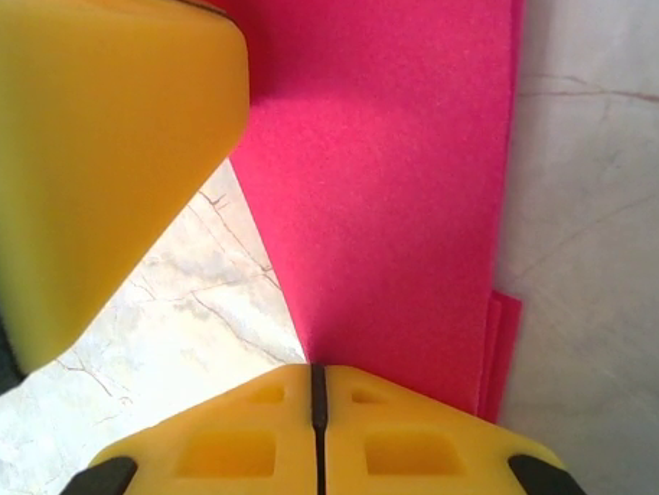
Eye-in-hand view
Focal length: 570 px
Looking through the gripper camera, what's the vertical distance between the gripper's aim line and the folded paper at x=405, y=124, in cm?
4.9 up
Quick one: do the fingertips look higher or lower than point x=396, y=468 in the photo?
higher
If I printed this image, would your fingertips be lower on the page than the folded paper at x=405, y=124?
yes
